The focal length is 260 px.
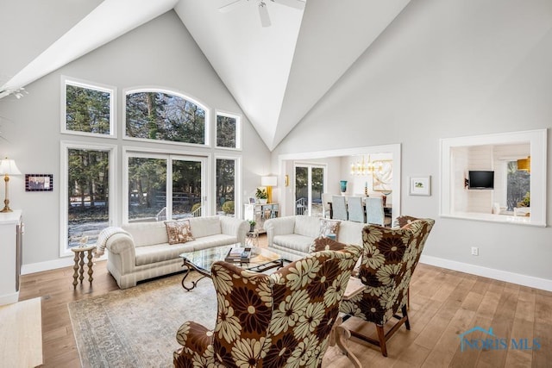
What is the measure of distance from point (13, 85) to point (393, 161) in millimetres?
6078

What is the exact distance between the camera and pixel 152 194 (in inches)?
215

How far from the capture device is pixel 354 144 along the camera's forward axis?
18.6 ft

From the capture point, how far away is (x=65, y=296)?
10.9 feet

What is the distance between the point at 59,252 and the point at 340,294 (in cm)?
496

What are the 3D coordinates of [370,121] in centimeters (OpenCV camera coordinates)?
(193, -127, 538)

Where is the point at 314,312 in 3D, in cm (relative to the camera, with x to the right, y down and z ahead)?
(19, 64, 130)

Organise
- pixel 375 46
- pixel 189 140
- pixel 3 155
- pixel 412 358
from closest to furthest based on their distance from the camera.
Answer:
pixel 412 358, pixel 3 155, pixel 375 46, pixel 189 140

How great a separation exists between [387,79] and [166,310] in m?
5.27

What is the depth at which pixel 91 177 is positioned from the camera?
478 cm

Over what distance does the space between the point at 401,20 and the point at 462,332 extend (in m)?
4.91

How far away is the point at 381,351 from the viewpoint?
2.24 metres

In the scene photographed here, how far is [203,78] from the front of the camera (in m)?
6.15

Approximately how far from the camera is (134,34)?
5043 mm

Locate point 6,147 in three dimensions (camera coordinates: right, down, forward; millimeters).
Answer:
(-4020, -540, 3920)

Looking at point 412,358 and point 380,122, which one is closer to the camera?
point 412,358

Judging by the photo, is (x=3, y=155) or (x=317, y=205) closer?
(x=3, y=155)

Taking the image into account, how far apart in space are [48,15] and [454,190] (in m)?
6.23

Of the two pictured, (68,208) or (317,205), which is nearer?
(68,208)

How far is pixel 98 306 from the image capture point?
3.04 metres

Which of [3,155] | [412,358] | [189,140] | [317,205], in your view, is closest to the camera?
[412,358]

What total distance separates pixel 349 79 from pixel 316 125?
4.23ft

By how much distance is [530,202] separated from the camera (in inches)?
145
